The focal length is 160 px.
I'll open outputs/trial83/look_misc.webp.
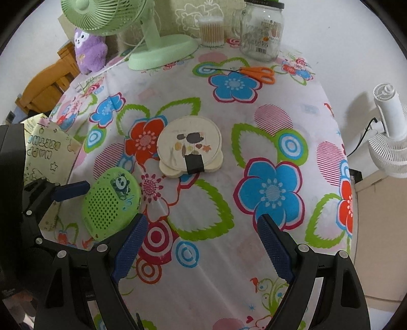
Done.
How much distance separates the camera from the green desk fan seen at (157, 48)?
25.7 centimetres
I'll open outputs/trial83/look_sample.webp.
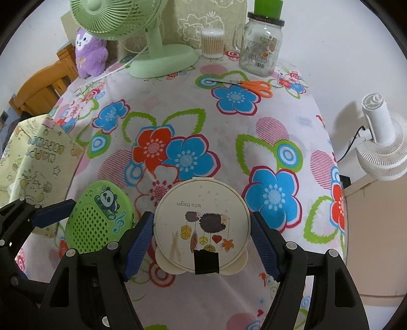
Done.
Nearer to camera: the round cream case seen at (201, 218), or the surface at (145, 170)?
the round cream case seen at (201, 218)
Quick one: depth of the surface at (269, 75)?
26.3 centimetres
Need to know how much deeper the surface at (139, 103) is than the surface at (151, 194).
6.7 centimetres
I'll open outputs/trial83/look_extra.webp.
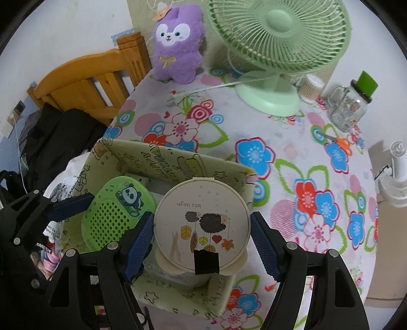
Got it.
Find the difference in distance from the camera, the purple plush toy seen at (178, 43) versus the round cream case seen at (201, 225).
14.8 centimetres
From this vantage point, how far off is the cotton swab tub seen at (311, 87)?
28.2 centimetres
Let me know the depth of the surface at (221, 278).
11.6 centimetres
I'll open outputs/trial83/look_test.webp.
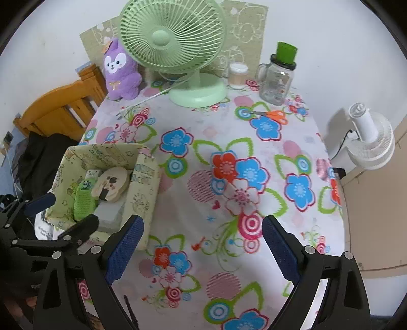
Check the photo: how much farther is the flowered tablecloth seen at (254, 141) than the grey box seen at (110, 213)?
13.0 centimetres
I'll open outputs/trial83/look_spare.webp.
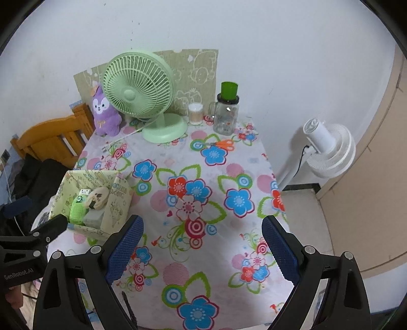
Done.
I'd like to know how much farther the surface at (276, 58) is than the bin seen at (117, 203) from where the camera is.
11.3 centimetres
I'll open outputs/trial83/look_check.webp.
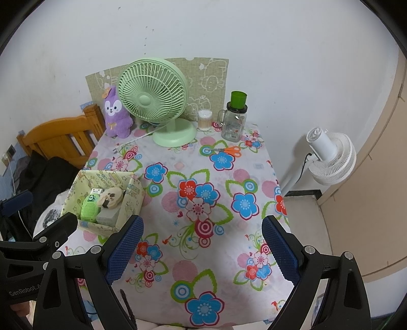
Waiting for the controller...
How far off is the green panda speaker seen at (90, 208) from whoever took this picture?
34.7 centimetres
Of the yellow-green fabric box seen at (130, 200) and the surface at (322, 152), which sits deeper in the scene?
the surface at (322, 152)
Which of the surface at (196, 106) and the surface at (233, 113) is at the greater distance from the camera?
the surface at (196, 106)
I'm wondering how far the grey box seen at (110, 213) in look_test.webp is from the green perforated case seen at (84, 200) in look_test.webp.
10.0 centimetres
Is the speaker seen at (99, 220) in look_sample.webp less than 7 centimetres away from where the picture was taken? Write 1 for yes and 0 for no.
0
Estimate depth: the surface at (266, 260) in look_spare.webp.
29.8 centimetres
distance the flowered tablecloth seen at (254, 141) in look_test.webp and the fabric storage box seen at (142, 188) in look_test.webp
25.2 centimetres
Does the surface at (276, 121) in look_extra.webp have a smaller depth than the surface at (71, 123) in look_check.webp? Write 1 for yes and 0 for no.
1
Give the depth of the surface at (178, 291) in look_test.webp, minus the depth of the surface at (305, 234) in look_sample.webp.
6.4 centimetres
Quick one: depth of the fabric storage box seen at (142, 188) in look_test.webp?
21.7 centimetres
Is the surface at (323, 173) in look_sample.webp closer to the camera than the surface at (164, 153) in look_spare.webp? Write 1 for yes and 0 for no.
1
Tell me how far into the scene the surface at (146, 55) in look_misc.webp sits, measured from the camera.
25.5 centimetres
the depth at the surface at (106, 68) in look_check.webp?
43.3 centimetres
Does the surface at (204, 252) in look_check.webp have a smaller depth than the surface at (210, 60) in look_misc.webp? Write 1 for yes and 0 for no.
0
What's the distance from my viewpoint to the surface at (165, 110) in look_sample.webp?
22.8 centimetres
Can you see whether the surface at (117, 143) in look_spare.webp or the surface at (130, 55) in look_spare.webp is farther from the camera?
the surface at (117, 143) in look_spare.webp
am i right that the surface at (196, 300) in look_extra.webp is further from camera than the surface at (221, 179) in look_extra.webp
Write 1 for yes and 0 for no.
0
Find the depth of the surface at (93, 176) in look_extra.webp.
16.8 centimetres
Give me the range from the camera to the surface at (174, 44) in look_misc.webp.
25.6 centimetres
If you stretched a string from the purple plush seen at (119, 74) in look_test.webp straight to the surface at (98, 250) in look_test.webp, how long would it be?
47.7 centimetres
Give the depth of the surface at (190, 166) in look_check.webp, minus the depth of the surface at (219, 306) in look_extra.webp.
40.2 centimetres
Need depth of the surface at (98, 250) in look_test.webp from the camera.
6.7 centimetres
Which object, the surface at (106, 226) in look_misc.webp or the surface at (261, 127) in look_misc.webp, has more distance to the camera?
the surface at (261, 127) in look_misc.webp
